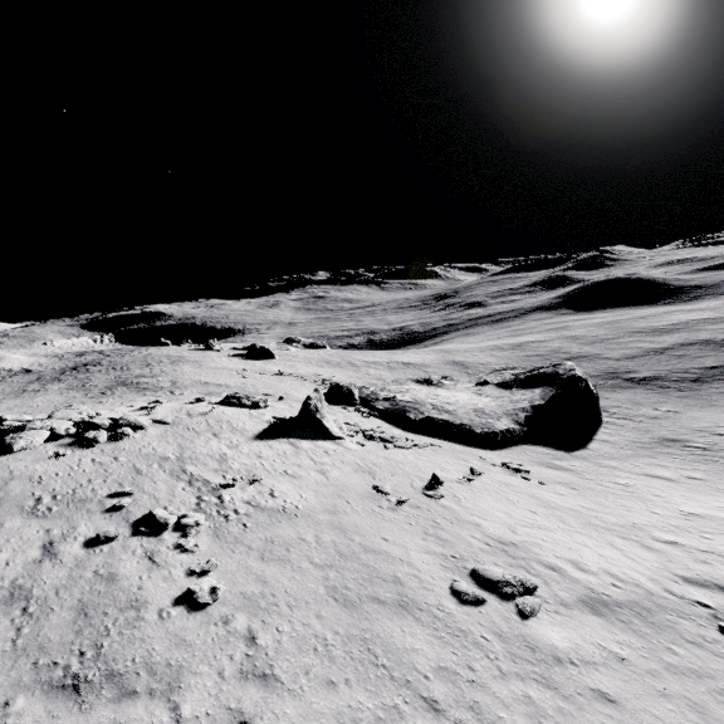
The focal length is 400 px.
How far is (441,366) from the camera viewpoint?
229 feet

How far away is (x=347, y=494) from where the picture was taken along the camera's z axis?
733 inches

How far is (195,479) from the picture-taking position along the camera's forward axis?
1804cm

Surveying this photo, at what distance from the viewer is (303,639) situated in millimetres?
10648

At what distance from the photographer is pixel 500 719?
8969 mm

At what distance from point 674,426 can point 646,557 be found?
2744cm

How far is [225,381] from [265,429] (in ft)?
73.4

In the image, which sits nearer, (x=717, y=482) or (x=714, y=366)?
(x=717, y=482)

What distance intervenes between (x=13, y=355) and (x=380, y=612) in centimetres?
9313

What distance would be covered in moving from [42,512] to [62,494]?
3.43 ft

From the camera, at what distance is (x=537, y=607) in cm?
1247

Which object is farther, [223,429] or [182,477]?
[223,429]

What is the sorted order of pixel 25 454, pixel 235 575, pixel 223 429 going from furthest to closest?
pixel 223 429 → pixel 25 454 → pixel 235 575

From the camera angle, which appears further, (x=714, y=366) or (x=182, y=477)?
(x=714, y=366)

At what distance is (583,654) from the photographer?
10937 mm

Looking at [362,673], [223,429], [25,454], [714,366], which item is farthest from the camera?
[714,366]

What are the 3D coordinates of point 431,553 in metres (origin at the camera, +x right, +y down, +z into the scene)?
(2.55, 6.97, 14.82)

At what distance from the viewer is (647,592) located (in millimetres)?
13829

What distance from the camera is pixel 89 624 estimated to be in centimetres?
1057

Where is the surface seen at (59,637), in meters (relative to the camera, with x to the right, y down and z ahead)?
(-7.29, 6.66, 10.15)

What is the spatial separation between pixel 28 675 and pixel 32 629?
1385 millimetres

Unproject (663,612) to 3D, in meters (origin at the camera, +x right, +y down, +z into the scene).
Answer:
(9.60, 7.99, 12.88)

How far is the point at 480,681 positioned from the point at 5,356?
312ft
